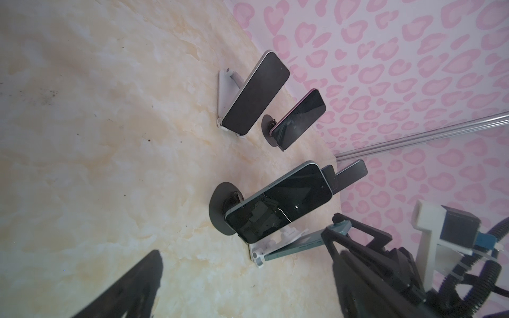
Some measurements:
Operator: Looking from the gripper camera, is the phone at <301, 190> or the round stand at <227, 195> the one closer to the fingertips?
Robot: phone
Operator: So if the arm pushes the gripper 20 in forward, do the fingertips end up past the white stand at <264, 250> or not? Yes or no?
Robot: yes
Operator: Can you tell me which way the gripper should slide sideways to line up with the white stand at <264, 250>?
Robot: right
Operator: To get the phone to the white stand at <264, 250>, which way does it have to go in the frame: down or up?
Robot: down
